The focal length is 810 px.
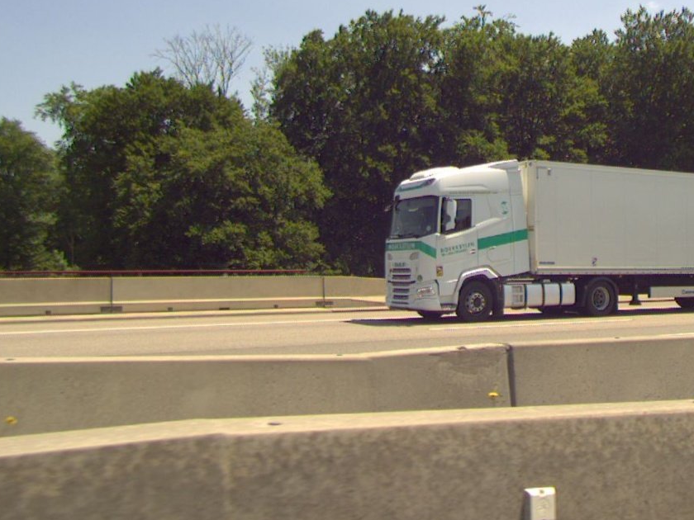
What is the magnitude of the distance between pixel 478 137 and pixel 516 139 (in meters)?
10.6

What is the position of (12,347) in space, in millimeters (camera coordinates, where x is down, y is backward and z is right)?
(1444, -15236, -5802)

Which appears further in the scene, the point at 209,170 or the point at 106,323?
the point at 209,170

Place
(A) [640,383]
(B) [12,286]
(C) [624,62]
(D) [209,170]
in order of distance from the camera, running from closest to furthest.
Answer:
(A) [640,383], (B) [12,286], (D) [209,170], (C) [624,62]

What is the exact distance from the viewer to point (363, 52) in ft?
207

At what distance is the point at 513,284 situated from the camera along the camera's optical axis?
20287 mm

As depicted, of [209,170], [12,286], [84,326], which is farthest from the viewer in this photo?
[209,170]

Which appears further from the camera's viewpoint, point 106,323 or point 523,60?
point 523,60

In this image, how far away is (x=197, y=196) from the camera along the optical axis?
1923 inches

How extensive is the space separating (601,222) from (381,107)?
1535 inches

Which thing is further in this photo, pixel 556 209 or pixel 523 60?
pixel 523 60

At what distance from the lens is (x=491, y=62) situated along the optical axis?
2423 inches

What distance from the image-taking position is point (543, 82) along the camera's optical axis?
6281cm

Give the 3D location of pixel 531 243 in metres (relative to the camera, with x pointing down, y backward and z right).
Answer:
(-0.39, -20.59, 4.75)

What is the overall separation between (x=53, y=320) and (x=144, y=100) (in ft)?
130

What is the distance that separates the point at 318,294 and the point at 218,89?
37216 mm

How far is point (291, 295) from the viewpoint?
2467cm

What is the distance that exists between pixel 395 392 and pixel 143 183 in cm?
4847

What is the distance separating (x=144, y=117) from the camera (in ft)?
193

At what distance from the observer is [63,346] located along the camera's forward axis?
49.6 ft

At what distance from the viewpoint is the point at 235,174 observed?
47433 millimetres

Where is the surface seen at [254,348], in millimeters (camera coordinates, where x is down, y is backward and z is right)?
(1455, -14355, -1555)

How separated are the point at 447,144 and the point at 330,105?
9.23m
